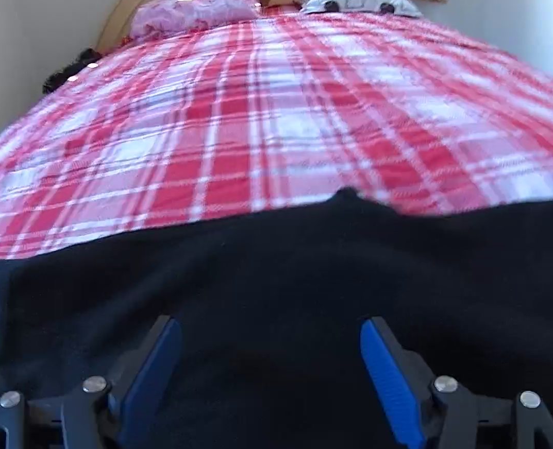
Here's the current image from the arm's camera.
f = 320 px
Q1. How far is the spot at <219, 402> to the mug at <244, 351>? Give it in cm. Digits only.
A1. not in view

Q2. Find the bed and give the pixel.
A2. <279, 120>

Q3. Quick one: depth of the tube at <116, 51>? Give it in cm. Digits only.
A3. tube not found

